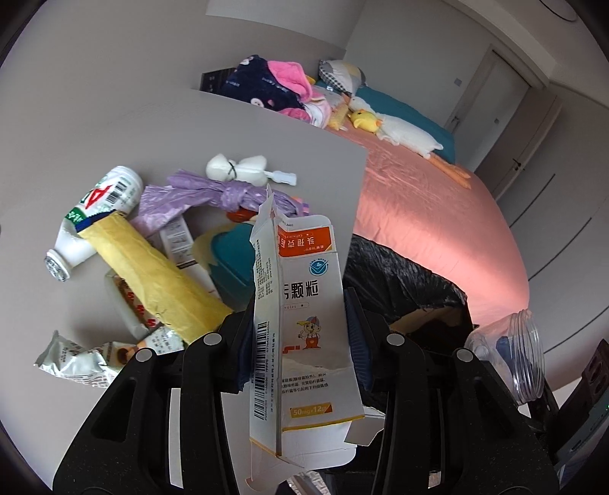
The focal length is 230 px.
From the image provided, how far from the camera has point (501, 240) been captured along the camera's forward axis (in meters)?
1.141

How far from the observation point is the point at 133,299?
135 millimetres

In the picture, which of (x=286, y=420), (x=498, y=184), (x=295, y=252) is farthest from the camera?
(x=498, y=184)

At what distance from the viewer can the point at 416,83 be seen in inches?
86.46

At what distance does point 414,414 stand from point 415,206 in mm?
1096

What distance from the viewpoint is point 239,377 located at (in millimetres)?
66

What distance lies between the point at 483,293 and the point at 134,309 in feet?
4.600

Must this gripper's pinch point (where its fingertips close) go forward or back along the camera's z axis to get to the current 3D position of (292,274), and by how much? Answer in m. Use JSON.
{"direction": "back", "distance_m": 0.020}

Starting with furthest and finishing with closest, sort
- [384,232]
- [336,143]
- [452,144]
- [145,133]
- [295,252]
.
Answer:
[452,144]
[384,232]
[336,143]
[145,133]
[295,252]

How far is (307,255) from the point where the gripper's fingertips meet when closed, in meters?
0.031

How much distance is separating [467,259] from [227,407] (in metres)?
1.156

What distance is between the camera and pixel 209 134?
0.349 meters

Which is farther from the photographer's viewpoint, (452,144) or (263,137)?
(452,144)

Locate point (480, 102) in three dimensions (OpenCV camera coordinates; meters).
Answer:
(3.071, -2.445, 2.669)

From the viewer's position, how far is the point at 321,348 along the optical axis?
0.308 ft

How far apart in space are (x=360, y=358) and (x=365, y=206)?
900 millimetres

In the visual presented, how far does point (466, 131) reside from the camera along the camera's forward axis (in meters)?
3.137

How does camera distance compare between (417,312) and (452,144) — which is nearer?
(417,312)

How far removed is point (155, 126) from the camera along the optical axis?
32.7 centimetres

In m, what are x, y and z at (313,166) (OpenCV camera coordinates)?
(0.014, -0.122, 0.368)

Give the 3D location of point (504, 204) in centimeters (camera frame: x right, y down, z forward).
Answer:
(241.3, -45.1, 204.3)

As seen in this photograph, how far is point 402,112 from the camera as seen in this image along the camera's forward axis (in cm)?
160.0

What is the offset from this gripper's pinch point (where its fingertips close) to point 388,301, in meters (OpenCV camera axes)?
(0.186, 0.098, 0.359)

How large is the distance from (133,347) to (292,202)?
169mm

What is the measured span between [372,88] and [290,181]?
2.951 m

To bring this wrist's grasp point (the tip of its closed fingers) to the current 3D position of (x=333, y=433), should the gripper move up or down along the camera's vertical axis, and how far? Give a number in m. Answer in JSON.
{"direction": "down", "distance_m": 0.061}

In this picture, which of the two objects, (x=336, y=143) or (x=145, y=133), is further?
(x=336, y=143)
